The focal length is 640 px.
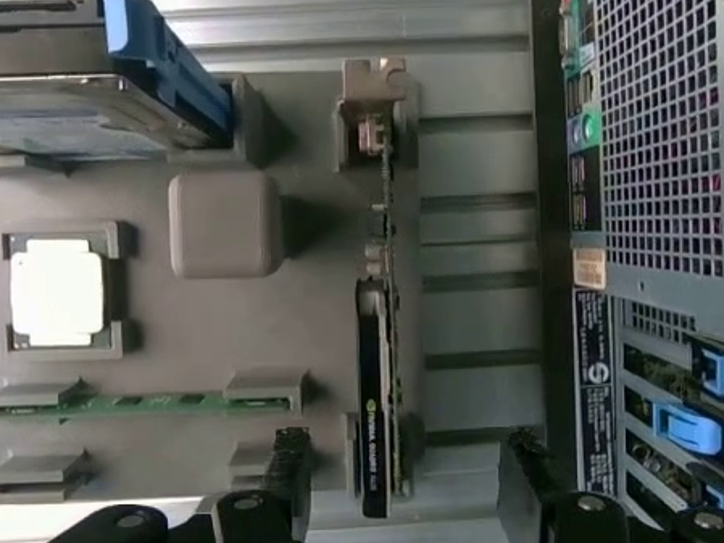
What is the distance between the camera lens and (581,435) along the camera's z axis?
0.310 meters

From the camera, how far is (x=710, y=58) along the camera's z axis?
17.8 centimetres

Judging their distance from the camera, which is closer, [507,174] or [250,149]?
[250,149]

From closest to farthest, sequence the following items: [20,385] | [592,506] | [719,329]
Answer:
[592,506] < [719,329] < [20,385]

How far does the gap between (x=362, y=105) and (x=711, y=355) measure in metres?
0.129

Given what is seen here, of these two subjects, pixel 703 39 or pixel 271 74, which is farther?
pixel 271 74

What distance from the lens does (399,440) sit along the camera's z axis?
0.809ft

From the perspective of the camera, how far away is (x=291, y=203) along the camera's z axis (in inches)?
12.31

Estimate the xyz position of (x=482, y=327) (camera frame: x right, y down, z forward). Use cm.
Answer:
(6.1, 2.8, 32.1)

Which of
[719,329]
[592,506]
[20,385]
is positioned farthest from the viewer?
[20,385]

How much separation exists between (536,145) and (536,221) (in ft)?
0.130

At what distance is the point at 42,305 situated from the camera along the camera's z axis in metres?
0.298

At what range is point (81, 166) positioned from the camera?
0.309 metres

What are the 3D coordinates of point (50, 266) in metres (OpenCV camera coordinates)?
(-0.144, -0.002, 0.297)

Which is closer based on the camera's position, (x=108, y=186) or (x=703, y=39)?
(x=703, y=39)

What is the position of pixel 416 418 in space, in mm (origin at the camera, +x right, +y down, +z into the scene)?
(28, 74, 321)

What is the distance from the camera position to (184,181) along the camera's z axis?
17.2 centimetres

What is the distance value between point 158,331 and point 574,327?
0.203m

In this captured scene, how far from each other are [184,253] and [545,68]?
8.06 inches

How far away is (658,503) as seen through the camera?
0.265 m

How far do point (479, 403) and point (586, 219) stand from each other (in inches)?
4.24

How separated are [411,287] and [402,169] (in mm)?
58

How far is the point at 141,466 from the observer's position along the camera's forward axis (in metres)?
0.320
